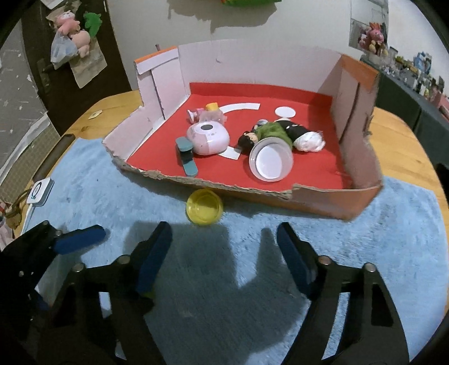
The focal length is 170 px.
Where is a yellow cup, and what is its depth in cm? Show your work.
Pixel: (204, 206)
Edge pixels: (185, 206), (223, 206)
Span in pixels = 223 − 185 = 38 px
True span ≈ 3.2 cm
Depth = focal length × true span ÷ span in pixels = 170 × 3.2 ÷ 38 = 14.3 cm
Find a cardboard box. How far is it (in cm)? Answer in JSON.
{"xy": [356, 196], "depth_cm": 9.1}
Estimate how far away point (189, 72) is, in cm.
26.4
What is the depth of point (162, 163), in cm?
18.7
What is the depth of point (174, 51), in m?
0.224
